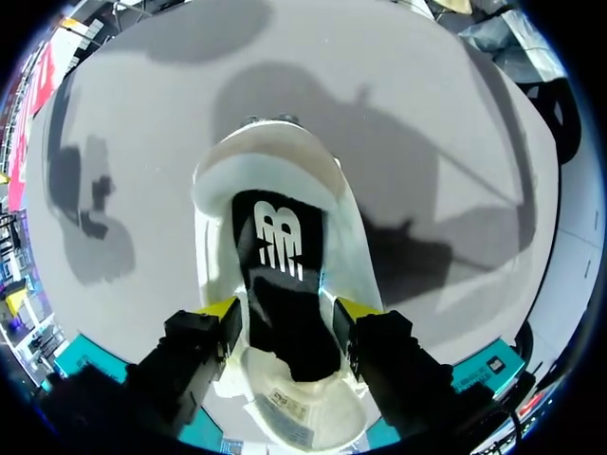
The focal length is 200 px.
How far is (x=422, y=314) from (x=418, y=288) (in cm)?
4.7

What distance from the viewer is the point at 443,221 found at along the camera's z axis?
0.177 metres

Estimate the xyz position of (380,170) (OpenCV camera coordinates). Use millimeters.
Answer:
(75, -51, 164)

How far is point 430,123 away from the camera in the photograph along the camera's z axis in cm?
15.3

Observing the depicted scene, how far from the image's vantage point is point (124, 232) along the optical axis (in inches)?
6.62

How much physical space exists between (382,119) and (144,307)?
346mm

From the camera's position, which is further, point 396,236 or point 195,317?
point 396,236

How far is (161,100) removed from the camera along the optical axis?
13.9 cm

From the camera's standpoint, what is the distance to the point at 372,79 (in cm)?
14.3

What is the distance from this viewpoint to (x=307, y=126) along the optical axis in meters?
0.154

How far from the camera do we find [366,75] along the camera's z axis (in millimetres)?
142

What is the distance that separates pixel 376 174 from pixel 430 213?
0.247ft

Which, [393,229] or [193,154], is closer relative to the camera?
[193,154]

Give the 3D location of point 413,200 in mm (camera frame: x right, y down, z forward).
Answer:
(113, -26, 171)

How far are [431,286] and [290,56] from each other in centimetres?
29.1

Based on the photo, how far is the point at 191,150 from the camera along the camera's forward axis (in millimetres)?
154

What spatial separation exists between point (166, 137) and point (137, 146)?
0.042 m

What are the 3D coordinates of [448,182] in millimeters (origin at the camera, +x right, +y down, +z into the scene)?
(163, -48, 168)

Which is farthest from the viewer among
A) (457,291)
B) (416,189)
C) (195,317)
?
(457,291)

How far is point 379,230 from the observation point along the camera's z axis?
0.177m

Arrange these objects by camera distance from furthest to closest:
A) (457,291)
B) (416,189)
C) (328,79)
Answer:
(457,291), (416,189), (328,79)

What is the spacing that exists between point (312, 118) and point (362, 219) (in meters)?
0.099
